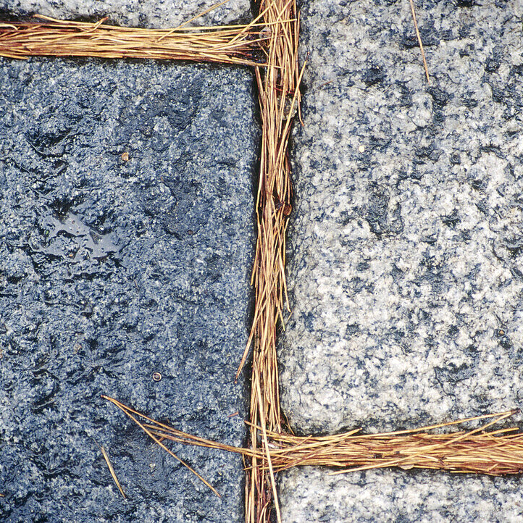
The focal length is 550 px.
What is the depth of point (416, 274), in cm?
30.4
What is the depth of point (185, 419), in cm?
30.5
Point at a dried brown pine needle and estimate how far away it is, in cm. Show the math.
Position in the image: (159, 442)
Endpoints: (102, 395), (220, 494)
Span in pixels = √((220 - 102)² + (494 - 395)²) = 154 px
Real span ≈ 8.5 cm
Distance = focal length × real span / span in pixels = 550 × 8.5 / 154 = 30.4 cm
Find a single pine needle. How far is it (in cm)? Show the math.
Position in the image: (112, 471)
Endpoints: (101, 445), (124, 498)
Span in pixels = √((124 - 101)² + (498 - 445)²) = 58 px
Real span ≈ 3.2 cm
Distance = focal length × real span / span in pixels = 550 × 3.2 / 58 = 30.3 cm
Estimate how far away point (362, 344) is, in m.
0.303
